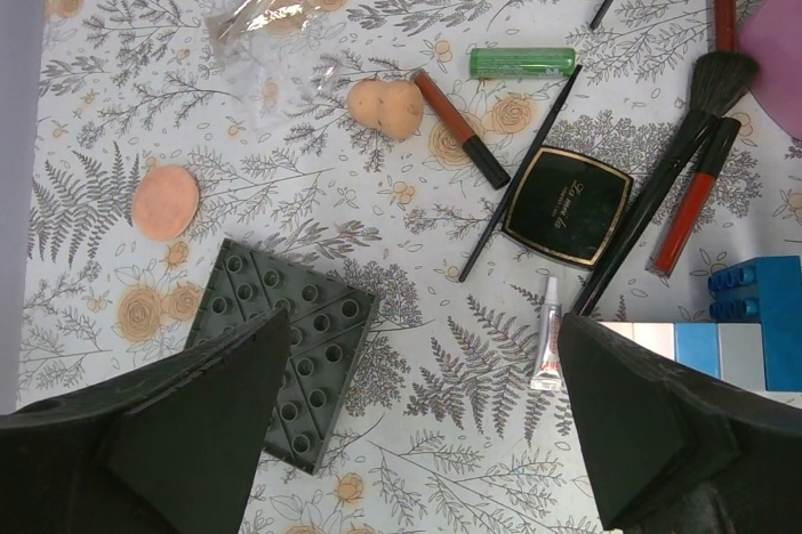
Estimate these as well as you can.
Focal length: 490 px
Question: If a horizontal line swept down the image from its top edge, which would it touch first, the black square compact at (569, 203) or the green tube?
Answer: The green tube.

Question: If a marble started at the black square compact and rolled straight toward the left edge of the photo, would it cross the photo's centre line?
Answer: Yes.

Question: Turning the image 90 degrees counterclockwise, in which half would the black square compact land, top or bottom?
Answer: Top.

